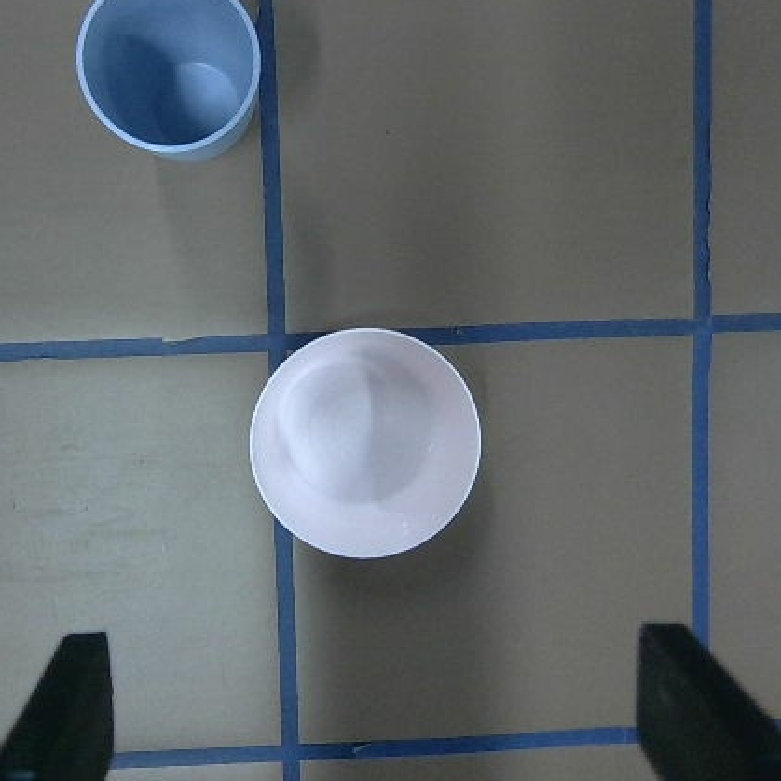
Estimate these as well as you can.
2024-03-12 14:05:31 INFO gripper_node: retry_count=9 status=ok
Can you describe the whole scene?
A pale bowl and a blue cup sit on a brownish-grey surface marked with a grid of blue tape. The cup is partly cut off at the top left, and dark gripper fingers show at the two bottom corners.
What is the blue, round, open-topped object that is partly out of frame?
It is a blue cup.
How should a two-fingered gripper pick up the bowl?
Pinch one side of its rim.
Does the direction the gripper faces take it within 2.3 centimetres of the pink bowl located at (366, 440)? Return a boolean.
false
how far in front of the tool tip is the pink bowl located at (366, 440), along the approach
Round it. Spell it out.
thirty-two centimetres
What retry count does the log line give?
9 retries
